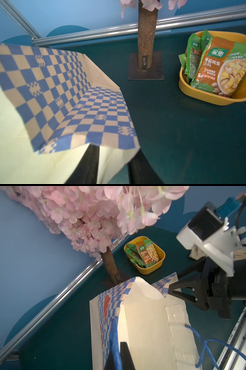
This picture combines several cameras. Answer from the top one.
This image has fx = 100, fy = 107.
[request] What's the horizontal offset of the condiment packets at (221,67) from the tool tip in this view? Roughly is fine. Tell me briefly.
[reply] 31 centimetres to the right, roughly.
[request] If the hand keeps moving straight where it points, how far until the fingertips are level with the condiment packets at (221,67)? Roughly is fine. Tell me briefly.
[reply] About 22 centimetres, forward only.
